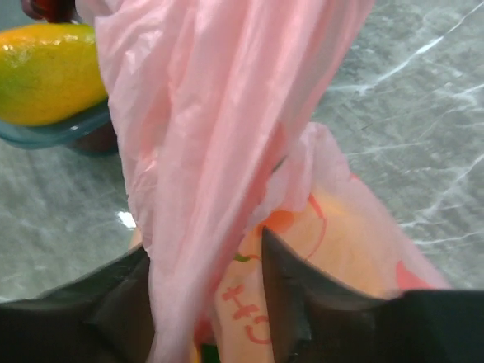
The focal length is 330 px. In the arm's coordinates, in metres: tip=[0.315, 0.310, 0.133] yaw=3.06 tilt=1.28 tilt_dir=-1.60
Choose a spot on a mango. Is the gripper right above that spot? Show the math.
Mango: at (35, 73)
Where the gripper would land: (214, 236)
Offset right in the picture ≈ -0.118 m
Offset up in the picture ≈ 0.111 m
Picture right, in the arm's axes = (cos(yaw), sin(yaw)) = (cos(3.06), sin(3.06)) = (-0.997, 0.082)
Picture up, in the arm's axes = (-sin(yaw), cos(yaw)) = (-0.082, -0.997)
Move = offset right × picture right + offset up × picture up = -0.118 × (-0.997, 0.082) + 0.111 × (-0.082, -0.997) = (0.109, -0.120) m
New position = tip + move = (0.315, 0.310) + (0.109, -0.120) = (0.424, 0.190) m
Distance to move = √(0.109² + (-0.120)²) = 0.162 m
Lined up (within 0.02 m)? 0.162 ≥ 0.02, so no
